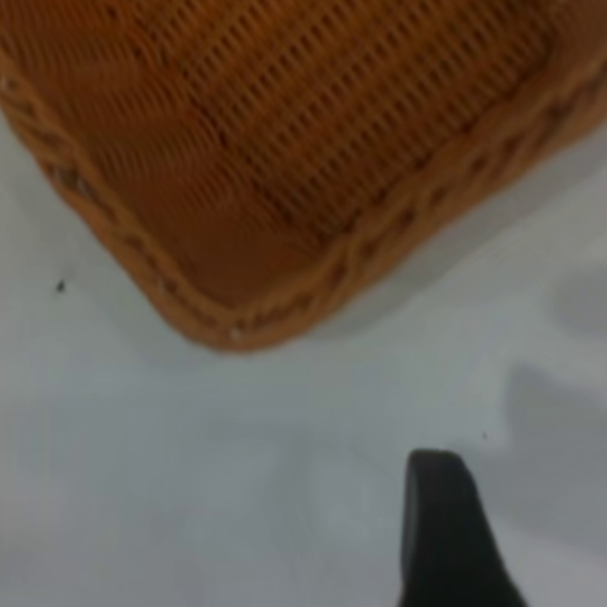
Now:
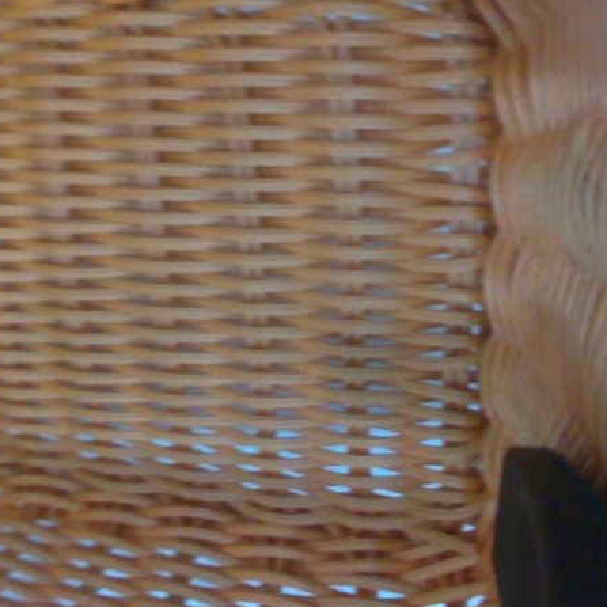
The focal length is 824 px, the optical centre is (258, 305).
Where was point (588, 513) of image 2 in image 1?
on the gripper
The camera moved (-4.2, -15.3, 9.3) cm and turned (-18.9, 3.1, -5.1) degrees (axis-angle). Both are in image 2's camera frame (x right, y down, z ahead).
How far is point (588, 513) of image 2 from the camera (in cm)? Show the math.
In image 1: it moves with the camera, so can't triangulate
Estimated depth ≈ 10.4 cm
